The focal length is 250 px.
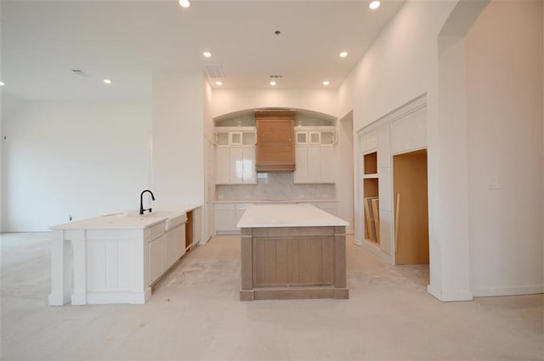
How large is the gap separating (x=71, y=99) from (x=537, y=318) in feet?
29.6

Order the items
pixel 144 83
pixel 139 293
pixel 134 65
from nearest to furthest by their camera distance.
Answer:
pixel 139 293, pixel 134 65, pixel 144 83

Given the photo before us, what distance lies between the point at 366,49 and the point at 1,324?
5.55m

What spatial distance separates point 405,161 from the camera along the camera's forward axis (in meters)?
3.55

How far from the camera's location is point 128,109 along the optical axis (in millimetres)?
6387

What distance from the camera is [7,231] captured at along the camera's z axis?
20.4 ft

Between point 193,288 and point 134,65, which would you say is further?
point 134,65

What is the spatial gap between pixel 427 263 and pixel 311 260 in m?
2.08

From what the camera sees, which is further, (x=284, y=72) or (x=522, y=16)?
(x=284, y=72)

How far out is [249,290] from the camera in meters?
2.51

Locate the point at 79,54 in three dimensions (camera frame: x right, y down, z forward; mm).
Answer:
(-3201, -2092, 4117)

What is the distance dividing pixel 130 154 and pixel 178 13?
4272mm

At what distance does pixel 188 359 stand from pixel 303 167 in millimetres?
4896

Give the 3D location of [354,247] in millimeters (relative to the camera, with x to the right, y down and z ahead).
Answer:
(1522, 1246, 4594)

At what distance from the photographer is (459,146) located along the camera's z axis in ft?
8.05

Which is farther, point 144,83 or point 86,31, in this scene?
point 144,83

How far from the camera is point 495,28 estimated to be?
2.55m

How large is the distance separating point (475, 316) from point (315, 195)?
14.1 feet

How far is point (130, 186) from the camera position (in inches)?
250

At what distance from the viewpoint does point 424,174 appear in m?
3.53

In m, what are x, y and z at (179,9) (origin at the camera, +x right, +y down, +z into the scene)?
(-1.16, -2.14, 3.11)

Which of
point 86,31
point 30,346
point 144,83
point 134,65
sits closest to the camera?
point 30,346

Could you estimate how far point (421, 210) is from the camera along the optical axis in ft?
11.5
